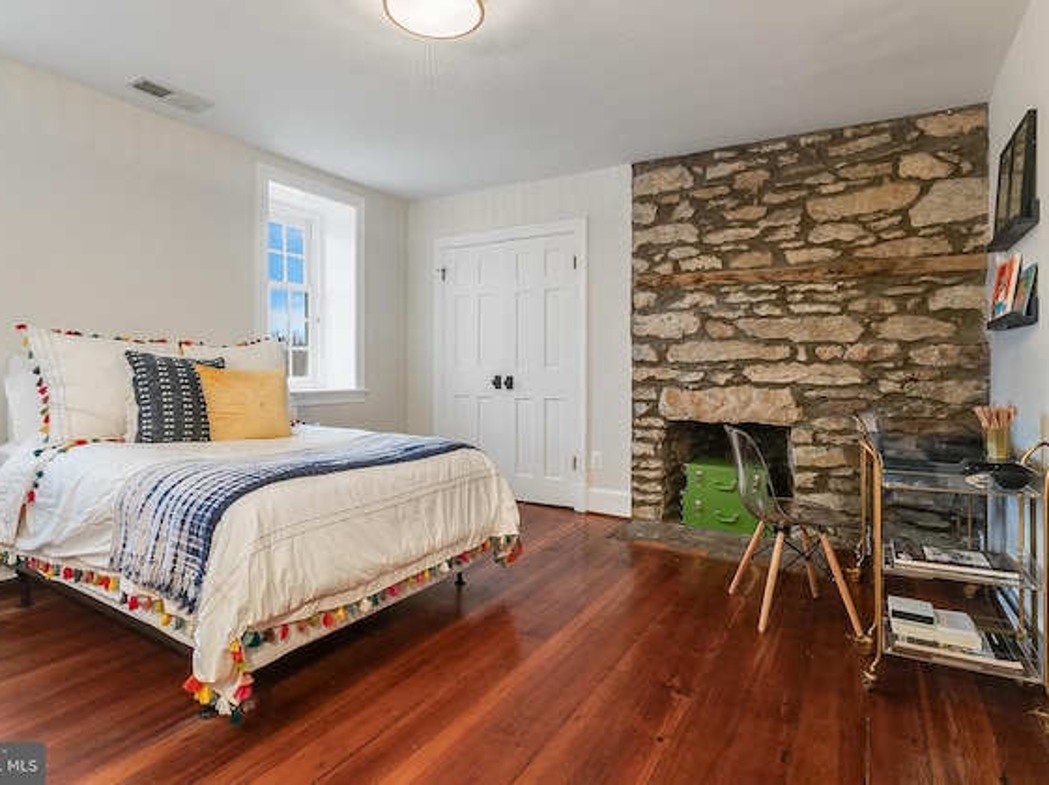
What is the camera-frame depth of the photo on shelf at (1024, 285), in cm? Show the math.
Opposite edges: (1030, 263), (1021, 315)
True size parallel to the image plane ≈ 19.9 cm
Apparent size = sqrt((1030 - 1021)^2 + (315 - 263)^2) = 53 px
Focal length ≈ 590 px
Distance from the camera = focal length * true size / apparent size = 590 * 19.9 / 53 = 221.5 cm
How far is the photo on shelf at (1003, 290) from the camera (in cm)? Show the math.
Opposite edges: (1011, 255), (996, 318)
True size parallel to the image plane ≈ 27.3 cm
Apparent size = sqrt((1011 - 996)^2 + (318 - 255)^2) = 65 px
Distance from the camera = focal length * true size / apparent size = 590 * 27.3 / 65 = 247.8 cm
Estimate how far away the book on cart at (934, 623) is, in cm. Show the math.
Opposite edges: (888, 616), (978, 631)
True size parallel to the image plane ≈ 30.7 cm
Apparent size = sqrt((978 - 888)^2 + (631 - 616)^2) = 91 px
Distance from the camera = focal length * true size / apparent size = 590 * 30.7 / 91 = 199.0 cm
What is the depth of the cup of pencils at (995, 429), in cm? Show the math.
Opposite edges: (996, 405), (996, 462)
True size parallel to the image plane ≈ 20.1 cm
Apparent size = 462 - 405 = 57 px
Distance from the camera = focal length * true size / apparent size = 590 * 20.1 / 57 = 208.1 cm
